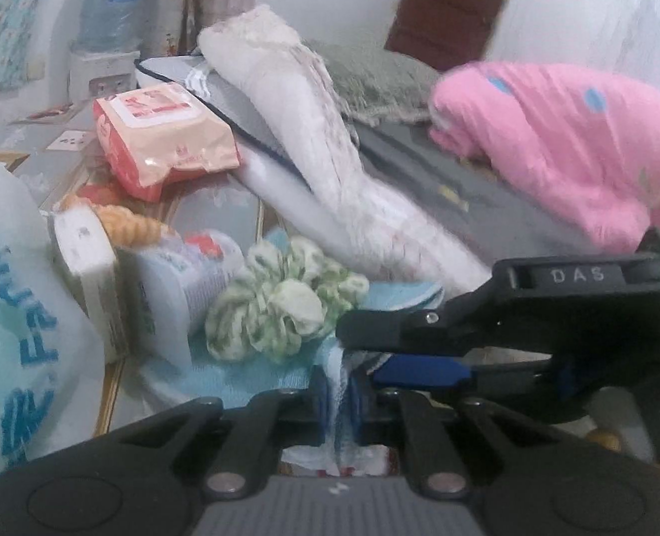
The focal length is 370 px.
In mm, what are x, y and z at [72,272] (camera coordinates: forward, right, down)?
(139, -115, 0)

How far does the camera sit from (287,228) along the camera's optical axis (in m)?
0.32

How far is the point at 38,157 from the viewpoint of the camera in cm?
32.0

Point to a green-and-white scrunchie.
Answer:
[283, 311]

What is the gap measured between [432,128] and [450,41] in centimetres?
222.9

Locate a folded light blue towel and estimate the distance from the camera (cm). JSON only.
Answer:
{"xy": [243, 376], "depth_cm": 19.0}

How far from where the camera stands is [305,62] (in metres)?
0.36

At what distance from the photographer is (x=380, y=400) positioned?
3.95 inches

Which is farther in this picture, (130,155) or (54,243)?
(130,155)

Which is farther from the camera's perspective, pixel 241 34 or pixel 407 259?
pixel 241 34

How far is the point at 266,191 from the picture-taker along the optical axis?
1.121 ft

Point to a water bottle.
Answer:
[108, 1]

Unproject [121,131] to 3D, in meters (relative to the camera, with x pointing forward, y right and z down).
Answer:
(0.289, -0.190, -0.127)

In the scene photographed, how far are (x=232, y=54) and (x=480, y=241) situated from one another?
16.96 inches

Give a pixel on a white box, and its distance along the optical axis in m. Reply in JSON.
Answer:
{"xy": [83, 271], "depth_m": 0.140}

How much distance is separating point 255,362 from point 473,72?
58.7 cm

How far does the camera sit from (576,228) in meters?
0.47

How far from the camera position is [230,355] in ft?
0.63

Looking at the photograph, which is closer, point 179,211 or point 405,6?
point 179,211

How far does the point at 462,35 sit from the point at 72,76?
7.757ft

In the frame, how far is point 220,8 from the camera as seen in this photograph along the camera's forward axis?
4.478 ft
